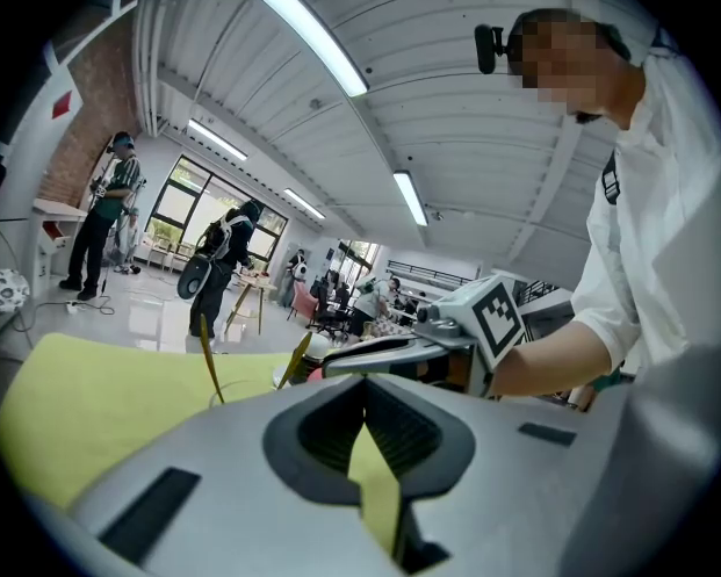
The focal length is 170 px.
which is nearer, the spot at pixel (513, 215) or the spot at pixel (514, 190)
spot at pixel (514, 190)

Please report the distance between the lens and the spot at pixel (225, 170). Use m. Roughly is fine. Just the number.
2.8

Does the spot at pixel (285, 293) or the spot at pixel (232, 314) sit farther from the camera?
spot at pixel (285, 293)

Say which is more distant from the camera: the spot at pixel (354, 271) or the spot at pixel (269, 146).
spot at pixel (354, 271)

If I drew a straight line from the spot at pixel (513, 215) to the spot at pixel (514, 190), how long would it be, in m? Roughly is fine. Just the number.
0.5

How far off is the spot at pixel (285, 293) from the spot at pixel (232, 314), in m? Roughly is fine. Just the number.
2.5

Now find how far the spot at pixel (225, 170) is from the spot at pixel (354, 271). Use m. Roughly is fine. Just the number.
3.8

